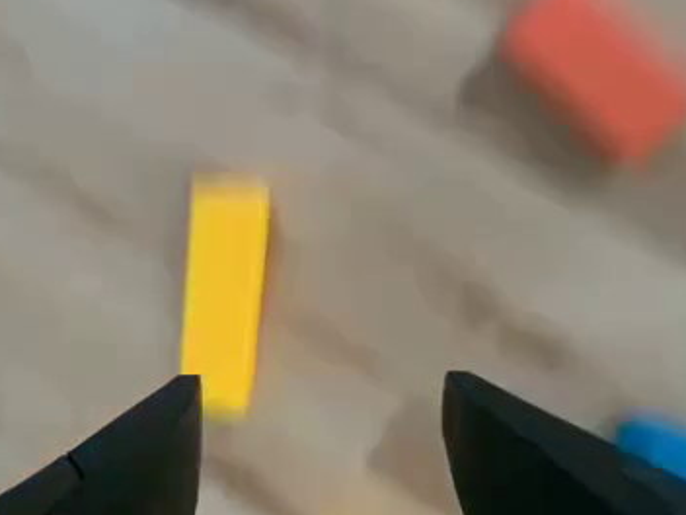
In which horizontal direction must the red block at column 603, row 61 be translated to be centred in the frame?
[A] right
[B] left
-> [B]
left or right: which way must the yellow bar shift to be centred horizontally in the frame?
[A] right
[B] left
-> [A]
